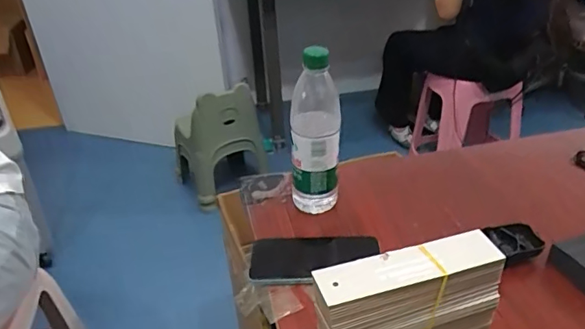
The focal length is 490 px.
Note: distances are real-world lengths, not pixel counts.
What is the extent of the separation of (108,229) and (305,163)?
1412mm

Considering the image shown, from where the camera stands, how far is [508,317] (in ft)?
1.644

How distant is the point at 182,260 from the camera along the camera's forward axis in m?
1.676

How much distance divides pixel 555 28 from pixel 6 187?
5.510 feet

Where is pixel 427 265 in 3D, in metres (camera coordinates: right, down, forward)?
(0.089, 0.066, 0.316)

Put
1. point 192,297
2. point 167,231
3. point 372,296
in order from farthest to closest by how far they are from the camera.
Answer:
point 167,231, point 192,297, point 372,296

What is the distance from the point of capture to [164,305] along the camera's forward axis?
1.595m

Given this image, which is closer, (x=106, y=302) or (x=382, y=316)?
(x=382, y=316)

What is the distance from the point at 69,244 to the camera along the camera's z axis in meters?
1.875

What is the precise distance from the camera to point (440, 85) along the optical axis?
184.5cm

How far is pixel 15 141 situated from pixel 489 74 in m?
1.641

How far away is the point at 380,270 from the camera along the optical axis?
313 mm

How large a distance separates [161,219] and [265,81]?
90.7 cm

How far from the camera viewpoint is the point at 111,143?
2.409 meters

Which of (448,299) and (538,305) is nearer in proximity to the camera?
(448,299)

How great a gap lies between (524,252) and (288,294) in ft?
0.964

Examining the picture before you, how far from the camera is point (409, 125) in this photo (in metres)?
2.146

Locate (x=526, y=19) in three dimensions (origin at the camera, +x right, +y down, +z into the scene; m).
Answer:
(0.792, -0.491, 1.649)

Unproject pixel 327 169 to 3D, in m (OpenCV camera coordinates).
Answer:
(0.047, 0.007, 0.651)

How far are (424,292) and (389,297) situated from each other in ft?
0.087

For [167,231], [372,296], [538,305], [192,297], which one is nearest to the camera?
[372,296]

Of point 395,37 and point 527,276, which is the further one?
point 395,37

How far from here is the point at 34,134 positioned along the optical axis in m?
2.433
